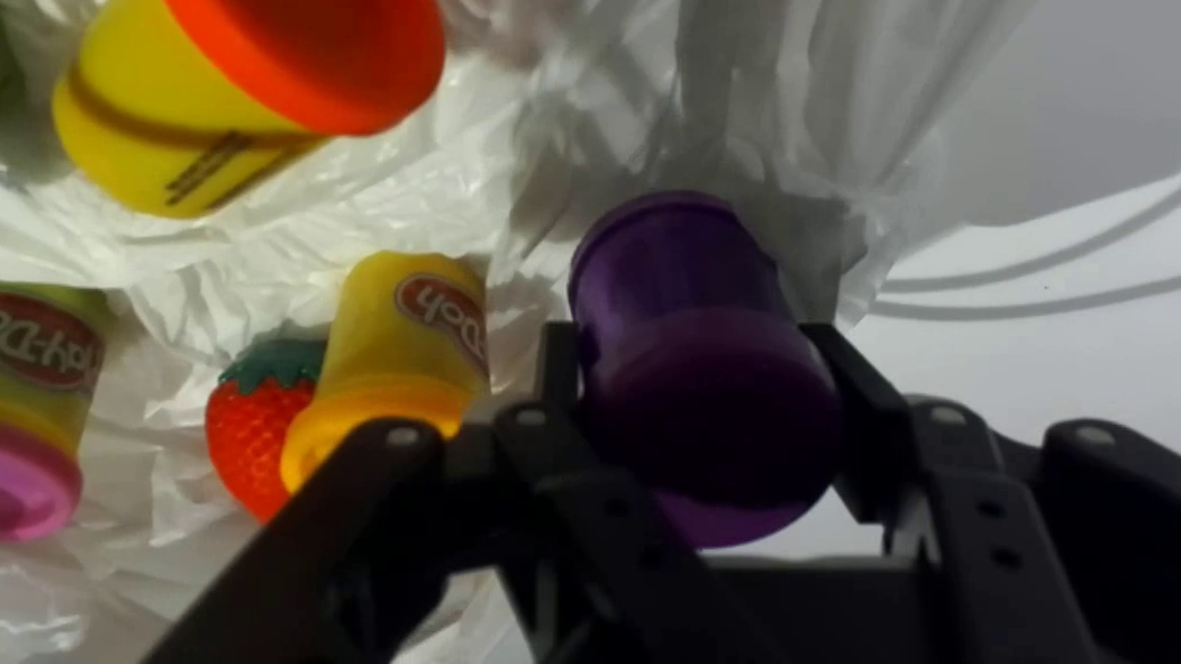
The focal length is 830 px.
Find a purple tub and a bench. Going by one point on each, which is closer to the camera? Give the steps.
Purple tub: pixel (686, 346), depth ≈ 12.7 cm
Bench: pixel (1092, 369), depth ≈ 26.5 cm
Comparison: 12.7 < 26.5
Closer to the camera: purple tub
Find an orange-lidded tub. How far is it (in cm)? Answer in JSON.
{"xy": [250, 38], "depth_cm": 11.3}
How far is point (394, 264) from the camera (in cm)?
19.7
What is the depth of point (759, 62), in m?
0.15
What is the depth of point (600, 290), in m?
0.15
